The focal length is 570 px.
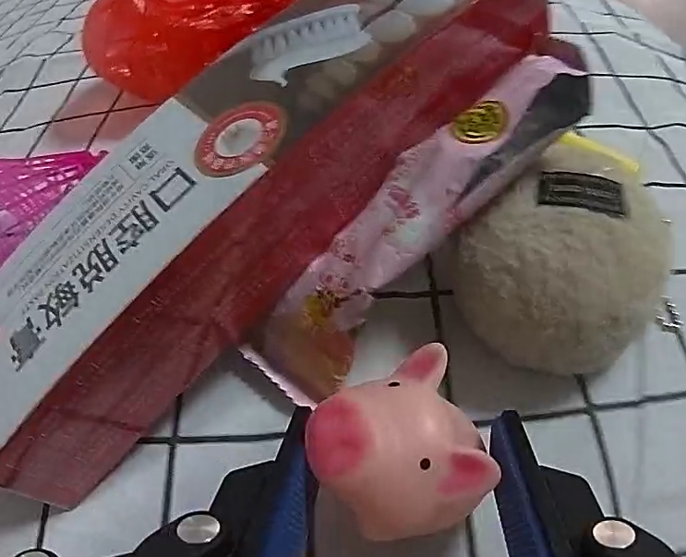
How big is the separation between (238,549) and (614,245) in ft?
0.37

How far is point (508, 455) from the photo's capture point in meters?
0.10

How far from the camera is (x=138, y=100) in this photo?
0.932 ft

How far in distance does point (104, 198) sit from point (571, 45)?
14.1 centimetres

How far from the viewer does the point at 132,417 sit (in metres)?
0.14

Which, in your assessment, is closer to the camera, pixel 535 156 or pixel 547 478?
pixel 547 478

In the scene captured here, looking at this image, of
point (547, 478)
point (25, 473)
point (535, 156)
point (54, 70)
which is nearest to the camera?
point (547, 478)

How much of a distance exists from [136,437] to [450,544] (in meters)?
0.09

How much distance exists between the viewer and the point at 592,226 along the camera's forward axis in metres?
0.13

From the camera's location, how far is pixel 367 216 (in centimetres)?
14.5

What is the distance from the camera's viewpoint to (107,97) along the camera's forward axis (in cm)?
29.2

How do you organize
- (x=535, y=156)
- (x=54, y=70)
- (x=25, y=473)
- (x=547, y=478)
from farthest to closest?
(x=54, y=70)
(x=535, y=156)
(x=25, y=473)
(x=547, y=478)

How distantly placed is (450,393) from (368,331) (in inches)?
1.23

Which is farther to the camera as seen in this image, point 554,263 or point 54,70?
point 54,70

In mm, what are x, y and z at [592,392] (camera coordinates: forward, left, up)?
(147, -70, -32)

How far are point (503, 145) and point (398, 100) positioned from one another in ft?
0.09

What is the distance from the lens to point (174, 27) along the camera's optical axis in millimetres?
233

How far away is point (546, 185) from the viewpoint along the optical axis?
14.6 cm

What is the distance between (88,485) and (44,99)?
262 millimetres

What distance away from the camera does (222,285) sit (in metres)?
0.13

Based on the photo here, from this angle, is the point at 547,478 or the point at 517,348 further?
the point at 517,348

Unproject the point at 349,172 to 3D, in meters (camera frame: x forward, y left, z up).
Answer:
(0.139, -0.001, 0.026)

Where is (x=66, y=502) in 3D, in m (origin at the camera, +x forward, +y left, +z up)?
(0.133, 0.077, -0.060)
